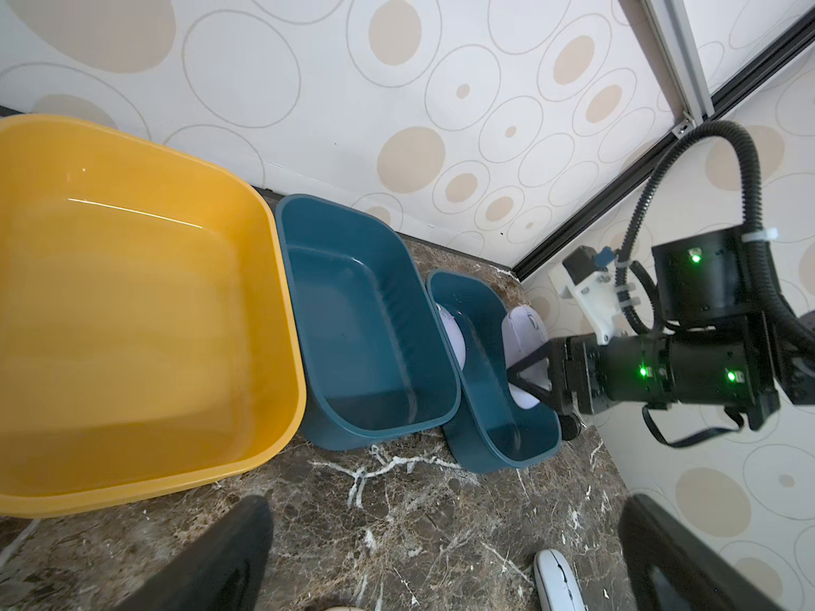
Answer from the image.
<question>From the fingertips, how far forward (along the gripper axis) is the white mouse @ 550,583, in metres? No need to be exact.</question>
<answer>0.15 metres</answer>
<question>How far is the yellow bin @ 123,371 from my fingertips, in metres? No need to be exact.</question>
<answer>0.26 metres</answer>
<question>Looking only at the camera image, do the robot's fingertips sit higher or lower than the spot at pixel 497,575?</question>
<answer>Higher</answer>
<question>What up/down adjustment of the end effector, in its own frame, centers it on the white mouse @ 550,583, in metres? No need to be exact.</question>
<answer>Down by 0.31 metres</answer>
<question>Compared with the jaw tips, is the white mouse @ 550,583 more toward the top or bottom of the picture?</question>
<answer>Bottom</answer>
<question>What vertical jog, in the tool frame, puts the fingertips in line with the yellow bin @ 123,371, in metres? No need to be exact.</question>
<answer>Down by 0.05 metres</answer>
